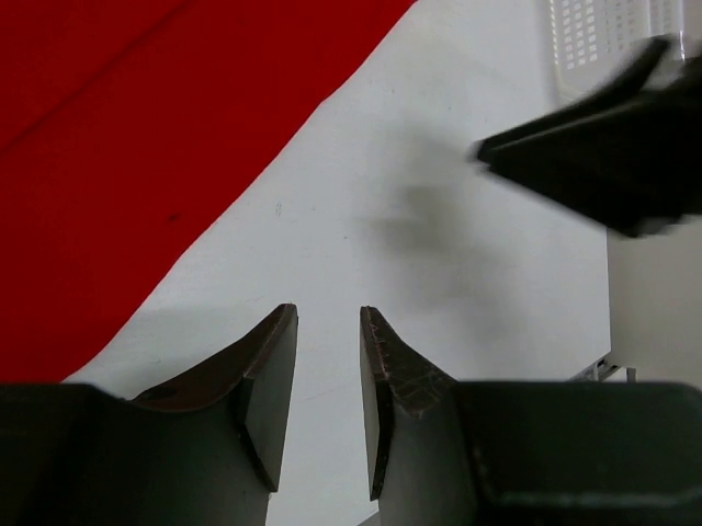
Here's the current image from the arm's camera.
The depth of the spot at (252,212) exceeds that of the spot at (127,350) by 4.3 centimeters.
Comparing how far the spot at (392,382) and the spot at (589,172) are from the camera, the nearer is the spot at (392,382).
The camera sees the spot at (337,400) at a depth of 26.2 centimeters.
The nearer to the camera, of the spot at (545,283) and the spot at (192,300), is the spot at (192,300).
